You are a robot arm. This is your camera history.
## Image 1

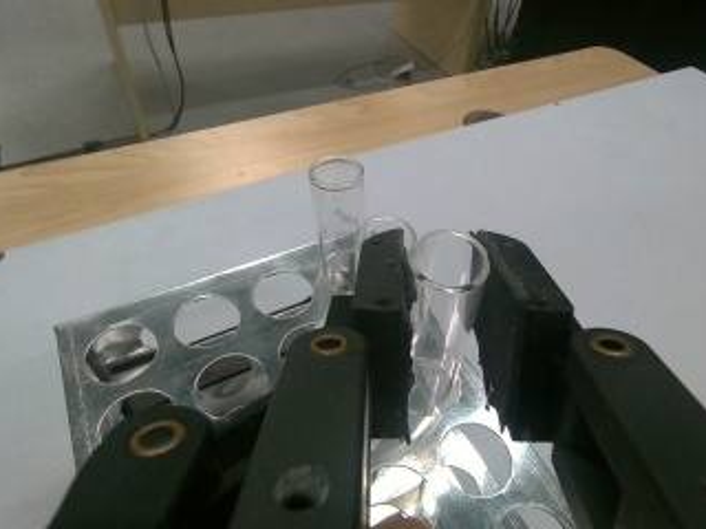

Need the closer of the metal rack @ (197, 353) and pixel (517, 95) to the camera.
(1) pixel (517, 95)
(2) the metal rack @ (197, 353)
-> 2
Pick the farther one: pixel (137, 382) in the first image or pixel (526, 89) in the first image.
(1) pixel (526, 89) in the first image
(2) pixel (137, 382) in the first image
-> 1
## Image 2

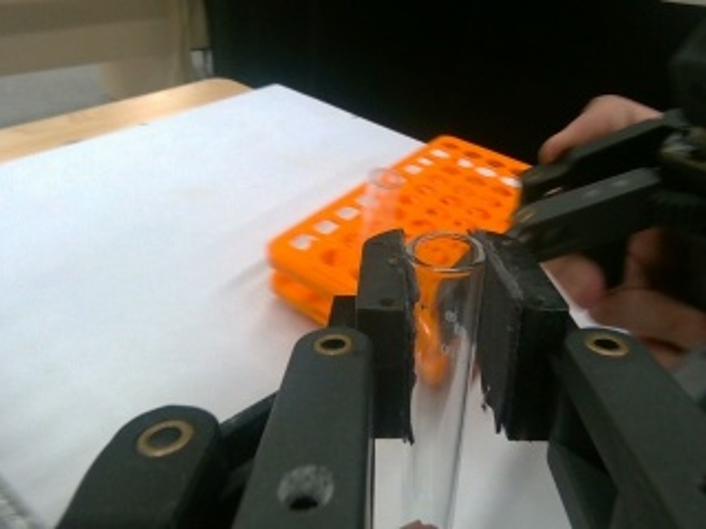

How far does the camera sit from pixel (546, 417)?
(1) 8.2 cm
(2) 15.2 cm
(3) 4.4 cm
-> 1
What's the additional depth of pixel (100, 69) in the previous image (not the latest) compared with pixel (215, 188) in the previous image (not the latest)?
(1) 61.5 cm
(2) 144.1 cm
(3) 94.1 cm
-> 2
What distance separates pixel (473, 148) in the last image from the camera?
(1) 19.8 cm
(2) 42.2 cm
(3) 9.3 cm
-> 2
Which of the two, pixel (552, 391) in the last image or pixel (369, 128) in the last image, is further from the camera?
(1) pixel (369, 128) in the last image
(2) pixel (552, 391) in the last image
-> 1
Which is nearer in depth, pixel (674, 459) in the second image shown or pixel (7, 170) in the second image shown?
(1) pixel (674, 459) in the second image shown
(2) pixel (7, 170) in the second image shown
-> 1
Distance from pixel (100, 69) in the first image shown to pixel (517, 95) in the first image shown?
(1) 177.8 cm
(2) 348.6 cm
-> 1
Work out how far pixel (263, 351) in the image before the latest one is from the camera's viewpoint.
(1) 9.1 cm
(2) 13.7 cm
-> 2
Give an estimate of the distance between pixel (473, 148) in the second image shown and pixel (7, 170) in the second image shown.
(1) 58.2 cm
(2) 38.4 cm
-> 2
